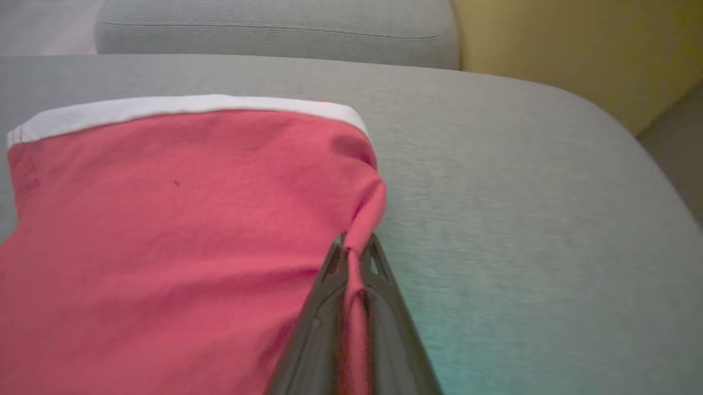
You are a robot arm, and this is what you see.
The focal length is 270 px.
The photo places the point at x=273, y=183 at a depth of 17.0 centimetres.
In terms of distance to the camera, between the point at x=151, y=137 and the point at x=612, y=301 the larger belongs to the point at x=151, y=137.
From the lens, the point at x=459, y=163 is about 19.6 centimetres away.
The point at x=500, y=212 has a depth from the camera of 17.5 centimetres.
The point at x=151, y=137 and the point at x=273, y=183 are 9.5 centimetres apart.
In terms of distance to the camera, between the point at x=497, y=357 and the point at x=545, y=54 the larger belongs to the point at x=545, y=54.
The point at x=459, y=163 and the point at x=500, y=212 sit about 4.5 centimetres from each other.
